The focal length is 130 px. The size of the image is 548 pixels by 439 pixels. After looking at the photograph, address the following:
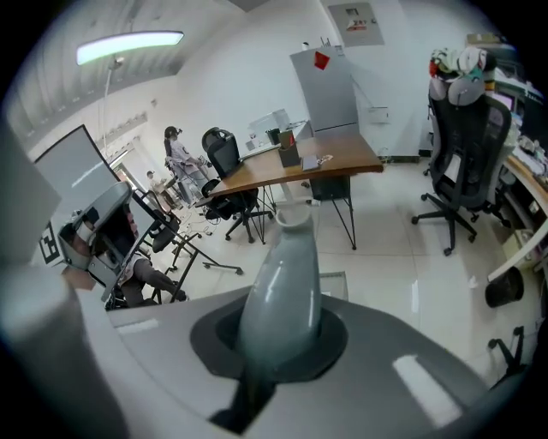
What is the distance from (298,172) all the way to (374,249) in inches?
34.61

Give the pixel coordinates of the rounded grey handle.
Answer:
[282,267]

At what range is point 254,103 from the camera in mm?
1600

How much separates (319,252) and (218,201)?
1.103 meters

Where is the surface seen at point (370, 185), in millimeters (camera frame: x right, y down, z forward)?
(1174, -425, 1340)

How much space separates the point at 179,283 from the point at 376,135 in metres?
2.774

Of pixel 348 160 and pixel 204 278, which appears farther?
pixel 204 278

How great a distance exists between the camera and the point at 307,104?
1.039 metres

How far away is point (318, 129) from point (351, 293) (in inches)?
62.40

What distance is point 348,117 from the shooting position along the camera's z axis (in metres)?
1.064

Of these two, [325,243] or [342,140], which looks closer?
[342,140]

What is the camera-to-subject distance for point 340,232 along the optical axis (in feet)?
3.603

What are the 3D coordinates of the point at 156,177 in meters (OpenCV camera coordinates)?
(-4.012, -1.445, 3.375)

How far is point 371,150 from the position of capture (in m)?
0.476

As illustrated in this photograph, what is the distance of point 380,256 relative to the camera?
80.6cm

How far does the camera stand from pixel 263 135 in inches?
48.53

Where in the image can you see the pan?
(336, 284)

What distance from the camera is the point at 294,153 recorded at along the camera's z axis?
58.7cm

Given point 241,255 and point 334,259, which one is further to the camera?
point 241,255
